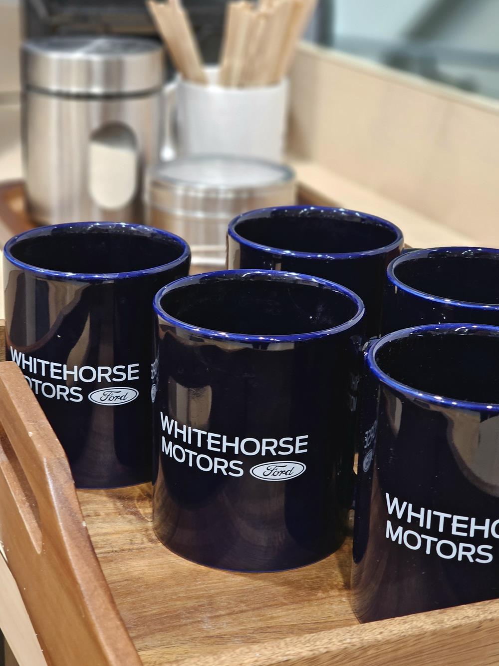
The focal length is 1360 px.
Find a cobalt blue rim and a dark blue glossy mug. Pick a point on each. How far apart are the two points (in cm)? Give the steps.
Cobalt blue rim: at (249, 276), depth ≈ 54.6 cm
Dark blue glossy mug: at (254, 417), depth ≈ 50.4 cm
Offset in the image plane ≈ 5.4 cm
Depth offset = 54.6 - 50.4 = 4.2 cm
Total distance = sqrt(offset in the image plane^2 + depth offset^2) = sqrt(5.4^2 + 4.2^2) = 6.8 cm
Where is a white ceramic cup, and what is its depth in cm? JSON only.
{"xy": [225, 118], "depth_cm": 99.9}
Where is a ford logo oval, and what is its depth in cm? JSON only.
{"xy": [278, 470], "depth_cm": 51.1}
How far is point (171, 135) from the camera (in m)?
1.061
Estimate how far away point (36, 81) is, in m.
0.938
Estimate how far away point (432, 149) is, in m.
0.982
